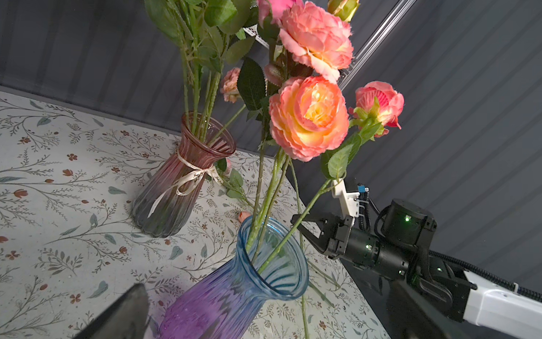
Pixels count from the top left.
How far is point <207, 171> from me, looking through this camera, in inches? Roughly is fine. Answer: Around 16 inches.
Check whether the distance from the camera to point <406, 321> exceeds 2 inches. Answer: yes
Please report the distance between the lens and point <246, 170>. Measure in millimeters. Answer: Maybe 843 millimeters.
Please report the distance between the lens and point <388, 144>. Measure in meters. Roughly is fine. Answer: Estimated at 0.82 meters.
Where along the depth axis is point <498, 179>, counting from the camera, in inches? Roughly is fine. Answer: Approximately 25 inches.
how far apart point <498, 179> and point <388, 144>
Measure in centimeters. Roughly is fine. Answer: Somewhere around 29 centimeters.
